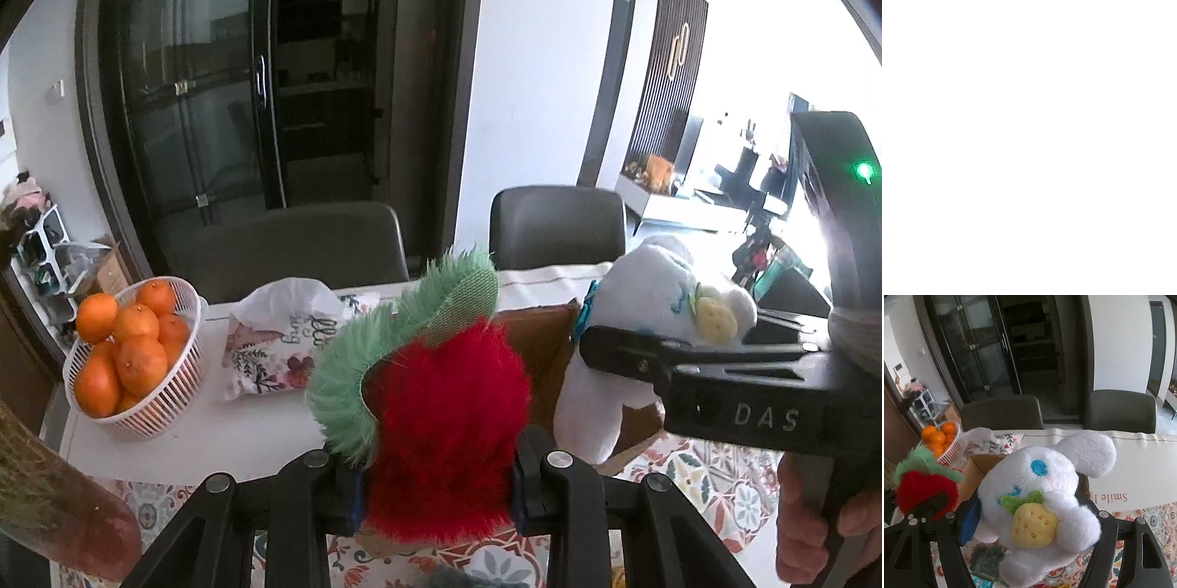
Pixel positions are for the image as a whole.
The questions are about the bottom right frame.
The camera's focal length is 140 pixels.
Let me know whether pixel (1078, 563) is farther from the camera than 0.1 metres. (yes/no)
yes
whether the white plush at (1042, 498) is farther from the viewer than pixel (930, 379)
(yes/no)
no
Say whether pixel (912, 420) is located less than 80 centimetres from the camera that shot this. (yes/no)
no
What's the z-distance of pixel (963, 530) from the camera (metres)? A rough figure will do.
It's roughly 0.06 metres from the lens.
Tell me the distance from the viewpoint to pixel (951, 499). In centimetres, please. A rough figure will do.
About 12 centimetres from the camera.
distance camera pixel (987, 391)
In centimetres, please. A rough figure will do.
Pixel (987, 391) sits about 148 centimetres away.
